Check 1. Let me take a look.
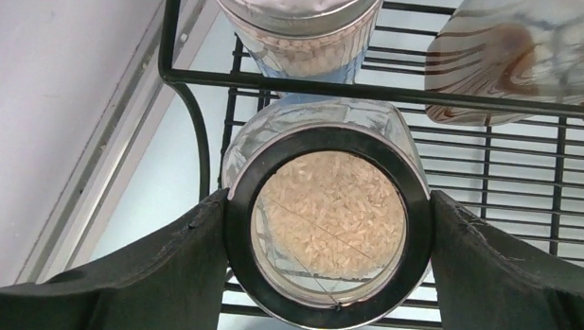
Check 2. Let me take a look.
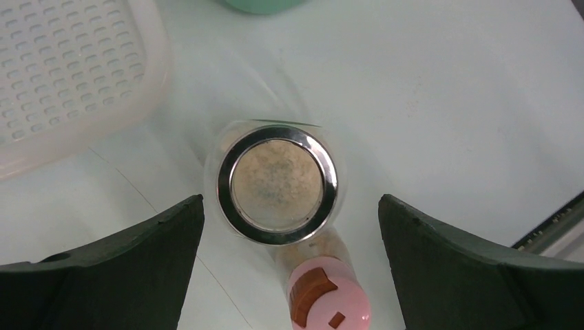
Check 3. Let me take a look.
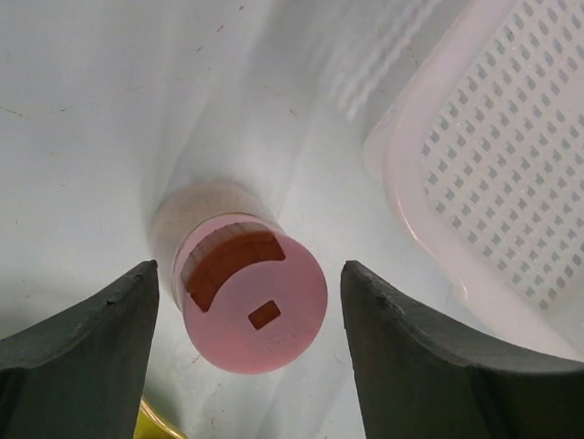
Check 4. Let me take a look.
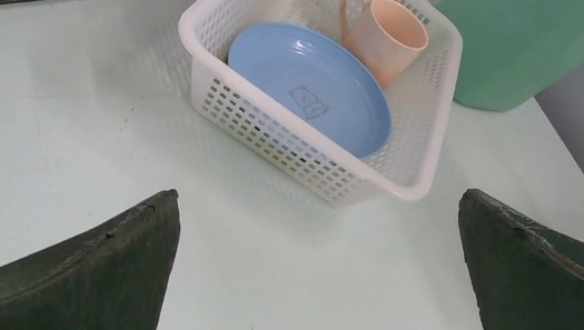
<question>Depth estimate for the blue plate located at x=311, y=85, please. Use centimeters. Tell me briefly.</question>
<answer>55.5 cm, roughly.</answer>
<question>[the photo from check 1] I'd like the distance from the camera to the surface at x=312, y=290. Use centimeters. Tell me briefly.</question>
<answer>I'd estimate 13.6 cm.</answer>
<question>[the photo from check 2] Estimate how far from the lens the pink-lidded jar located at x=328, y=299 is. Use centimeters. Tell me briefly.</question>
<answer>16.7 cm.</answer>
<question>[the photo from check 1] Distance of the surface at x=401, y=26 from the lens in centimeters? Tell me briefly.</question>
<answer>Approximately 38.9 cm.</answer>
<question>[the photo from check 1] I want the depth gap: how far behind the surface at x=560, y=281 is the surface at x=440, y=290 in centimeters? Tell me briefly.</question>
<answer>About 6.8 cm further away.</answer>
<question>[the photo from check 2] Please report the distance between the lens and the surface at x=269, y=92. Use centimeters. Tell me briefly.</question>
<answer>About 26.5 cm from the camera.</answer>
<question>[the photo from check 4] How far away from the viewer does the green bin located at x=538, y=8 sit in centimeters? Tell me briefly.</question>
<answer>About 59.2 cm from the camera.</answer>
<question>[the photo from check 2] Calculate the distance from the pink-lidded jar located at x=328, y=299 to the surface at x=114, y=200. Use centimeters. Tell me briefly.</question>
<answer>I get 20.5 cm.</answer>
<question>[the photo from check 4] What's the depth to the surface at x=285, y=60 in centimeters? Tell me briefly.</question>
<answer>Estimated at 55.5 cm.</answer>
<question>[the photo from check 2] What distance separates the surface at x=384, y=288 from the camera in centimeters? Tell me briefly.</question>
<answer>It's 28.0 cm away.</answer>
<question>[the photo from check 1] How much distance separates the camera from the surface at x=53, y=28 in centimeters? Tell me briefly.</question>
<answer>About 34.1 cm from the camera.</answer>
